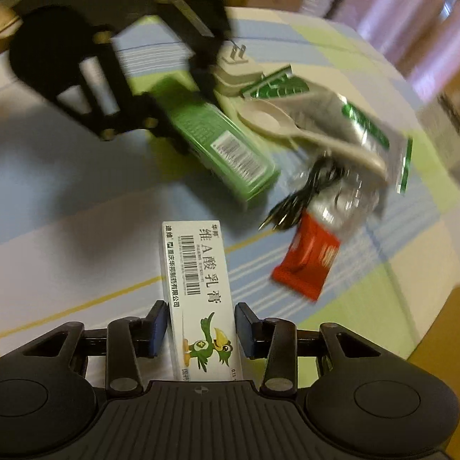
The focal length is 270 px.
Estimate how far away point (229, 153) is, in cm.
15.1
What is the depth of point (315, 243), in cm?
17.7
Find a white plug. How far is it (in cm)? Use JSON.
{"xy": [234, 67], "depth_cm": 23.0}
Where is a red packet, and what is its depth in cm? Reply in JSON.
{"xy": [308, 262], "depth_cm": 17.5}
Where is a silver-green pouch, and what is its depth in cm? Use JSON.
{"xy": [350, 120], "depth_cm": 18.3}
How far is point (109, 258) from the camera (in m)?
0.17
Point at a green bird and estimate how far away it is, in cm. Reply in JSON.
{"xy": [203, 345], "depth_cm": 12.6}
